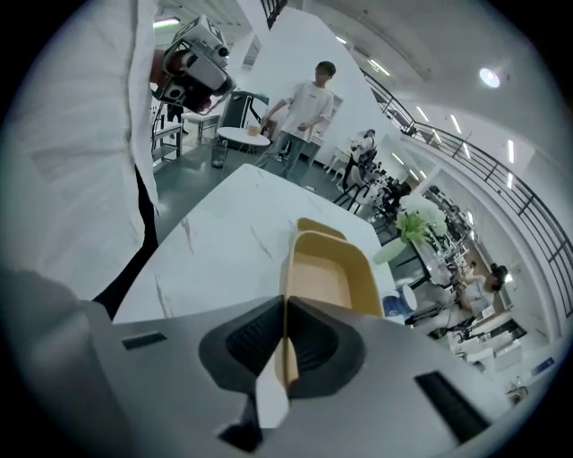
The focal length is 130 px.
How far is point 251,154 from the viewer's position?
243.6cm

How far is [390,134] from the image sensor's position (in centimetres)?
306.1

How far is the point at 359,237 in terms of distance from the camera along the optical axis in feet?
1.705

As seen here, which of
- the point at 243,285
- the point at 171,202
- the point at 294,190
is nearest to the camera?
the point at 243,285

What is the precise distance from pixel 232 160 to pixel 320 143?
2295mm

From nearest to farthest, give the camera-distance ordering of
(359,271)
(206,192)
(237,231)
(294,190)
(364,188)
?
(359,271)
(237,231)
(294,190)
(206,192)
(364,188)

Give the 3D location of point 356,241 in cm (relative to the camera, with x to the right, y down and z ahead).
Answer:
(26.7, 4.5, 49.1)

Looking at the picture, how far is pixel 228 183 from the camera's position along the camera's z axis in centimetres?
39.6

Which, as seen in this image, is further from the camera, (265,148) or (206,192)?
(265,148)

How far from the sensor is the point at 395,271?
6.183ft

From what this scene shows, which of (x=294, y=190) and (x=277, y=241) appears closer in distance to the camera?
(x=277, y=241)

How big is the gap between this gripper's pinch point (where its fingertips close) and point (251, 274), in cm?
16.1

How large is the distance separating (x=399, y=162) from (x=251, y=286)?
590.3 cm

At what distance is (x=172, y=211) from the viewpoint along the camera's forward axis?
103.9 cm

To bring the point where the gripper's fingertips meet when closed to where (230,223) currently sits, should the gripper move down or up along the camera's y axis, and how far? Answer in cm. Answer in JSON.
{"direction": "up", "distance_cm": 6.8}

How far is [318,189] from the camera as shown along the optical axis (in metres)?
2.605

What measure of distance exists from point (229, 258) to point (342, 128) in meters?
4.061

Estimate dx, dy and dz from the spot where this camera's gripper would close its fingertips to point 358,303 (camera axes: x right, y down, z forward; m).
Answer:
(0.095, 0.040, 0.039)

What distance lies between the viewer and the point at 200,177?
1464 mm

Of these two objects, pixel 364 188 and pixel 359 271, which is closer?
pixel 359 271

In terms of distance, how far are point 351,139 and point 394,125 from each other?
5.542 feet

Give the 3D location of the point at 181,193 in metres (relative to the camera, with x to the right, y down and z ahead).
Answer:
(-1.139, -0.384, 1.199)

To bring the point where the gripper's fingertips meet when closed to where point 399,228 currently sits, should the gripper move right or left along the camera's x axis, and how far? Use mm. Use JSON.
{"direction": "right", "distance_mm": 369}

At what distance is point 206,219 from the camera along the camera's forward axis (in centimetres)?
28.2

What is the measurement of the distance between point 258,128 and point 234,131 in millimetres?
240

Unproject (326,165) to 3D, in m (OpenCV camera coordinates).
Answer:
(1.110, -1.874, 3.625)

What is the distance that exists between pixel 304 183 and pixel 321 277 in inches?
100.53
